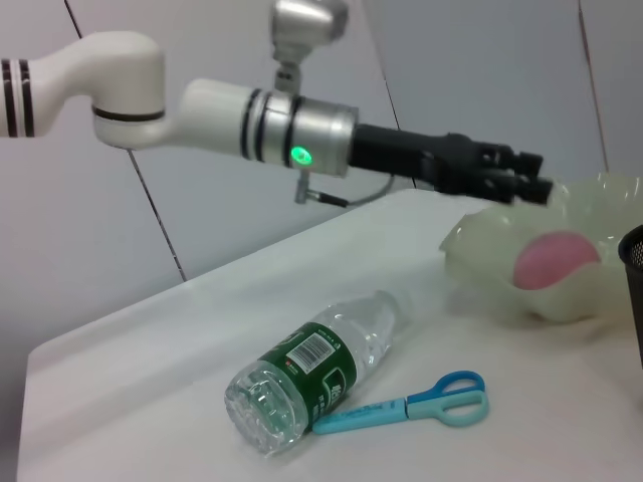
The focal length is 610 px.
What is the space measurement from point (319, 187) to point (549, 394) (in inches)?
23.80

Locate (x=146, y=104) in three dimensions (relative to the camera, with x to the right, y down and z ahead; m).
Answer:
(-0.135, -0.101, 0.453)

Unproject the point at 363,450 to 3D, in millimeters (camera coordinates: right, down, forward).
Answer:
(23, 138, 403)

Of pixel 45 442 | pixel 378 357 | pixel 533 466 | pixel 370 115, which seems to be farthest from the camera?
pixel 370 115

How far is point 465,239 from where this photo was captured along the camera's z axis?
56.6cm

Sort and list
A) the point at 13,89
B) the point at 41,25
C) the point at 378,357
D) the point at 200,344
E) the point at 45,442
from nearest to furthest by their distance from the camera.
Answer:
1. the point at 13,89
2. the point at 378,357
3. the point at 45,442
4. the point at 200,344
5. the point at 41,25

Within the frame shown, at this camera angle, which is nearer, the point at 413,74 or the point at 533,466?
the point at 533,466

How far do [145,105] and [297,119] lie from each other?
114 mm

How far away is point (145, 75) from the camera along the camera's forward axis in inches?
17.48

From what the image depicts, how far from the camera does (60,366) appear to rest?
0.709m

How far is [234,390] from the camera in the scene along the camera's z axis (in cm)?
42.0

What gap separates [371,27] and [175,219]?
16.38 inches

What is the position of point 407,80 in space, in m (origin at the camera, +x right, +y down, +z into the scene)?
(0.118, -0.240, 0.909)

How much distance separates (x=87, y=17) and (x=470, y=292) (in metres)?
0.582

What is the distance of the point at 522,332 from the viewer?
0.479 metres

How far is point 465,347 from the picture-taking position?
483 millimetres

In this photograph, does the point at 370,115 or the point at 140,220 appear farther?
the point at 370,115

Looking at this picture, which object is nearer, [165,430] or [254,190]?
[165,430]

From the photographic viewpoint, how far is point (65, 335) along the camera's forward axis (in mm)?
805

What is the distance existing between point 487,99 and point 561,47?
0.488 ft

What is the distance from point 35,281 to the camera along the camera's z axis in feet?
2.670

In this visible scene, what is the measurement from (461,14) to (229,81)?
33.1cm

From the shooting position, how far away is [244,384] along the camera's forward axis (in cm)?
41.6
